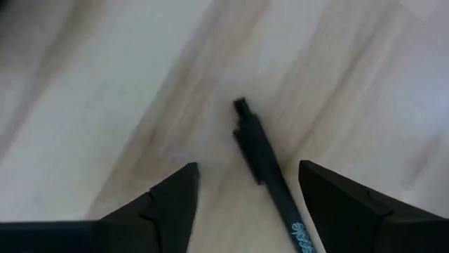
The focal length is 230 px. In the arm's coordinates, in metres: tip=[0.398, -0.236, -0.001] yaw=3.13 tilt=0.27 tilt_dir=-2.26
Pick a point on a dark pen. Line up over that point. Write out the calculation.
Dark pen: pixel (261, 158)
Going straight down, the gripper lands at: (246, 167)
Gap right in the picture ≈ 0.006 m
Gap up in the picture ≈ 0.005 m
Picture right, in the arm's axes = (cos(yaw), sin(yaw)) = (cos(3.13), sin(3.13)) = (-1.000, 0.012)
Picture up, in the arm's axes = (-sin(yaw), cos(yaw)) = (-0.012, -1.000)
Move = gap right · picture right + gap up · picture up = 0.006 · (-1.000, 0.012) + 0.005 · (-0.012, -1.000) = (-0.006, -0.005) m
New position = tip + move = (0.398, -0.236) + (-0.006, -0.005) = (0.392, -0.241) m
Distance to move = √((-0.006)² + (-0.005)²) = 0.008 m
Lined up before the move (within 0.02 m)? 0.008 < 0.02, so yes
